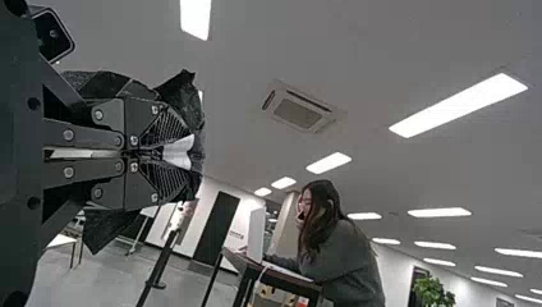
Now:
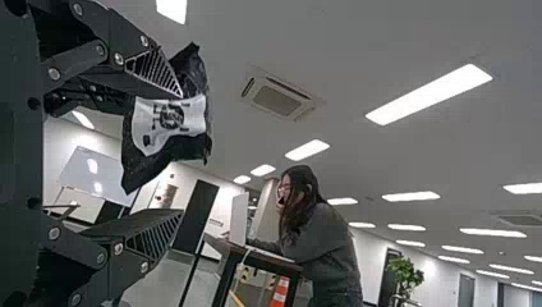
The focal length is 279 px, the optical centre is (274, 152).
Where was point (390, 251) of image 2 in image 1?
[417, 270]
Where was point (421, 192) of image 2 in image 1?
[450, 208]
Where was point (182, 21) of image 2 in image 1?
[205, 37]
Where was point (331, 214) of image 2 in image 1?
[353, 232]
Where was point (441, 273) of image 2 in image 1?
[475, 296]
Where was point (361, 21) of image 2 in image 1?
[383, 32]
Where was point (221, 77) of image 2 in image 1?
[243, 90]
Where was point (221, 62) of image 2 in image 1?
[243, 75]
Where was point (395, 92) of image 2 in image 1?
[420, 104]
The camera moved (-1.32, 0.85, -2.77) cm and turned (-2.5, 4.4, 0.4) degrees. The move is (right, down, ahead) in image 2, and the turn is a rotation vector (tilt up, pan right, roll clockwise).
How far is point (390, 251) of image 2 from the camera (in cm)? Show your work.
Same point in image 1: (417, 270)
Lens distortion: small
Without the rotation = (417, 270) rotated by (2.5, -4.4, -0.4) degrees = (390, 251)
Disparity in x = 390 − 390 = 0 px, too small to triangulate
Depth by eye ≈ 797.8 cm
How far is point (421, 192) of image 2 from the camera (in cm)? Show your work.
Same point in image 1: (450, 208)
Lens distortion: small
Without the rotation = (450, 208) rotated by (2.5, -4.4, -0.4) degrees = (421, 192)
Disparity in x = 421 − 421 = 0 px, too small to triangulate
Depth by eye ≈ 487.3 cm
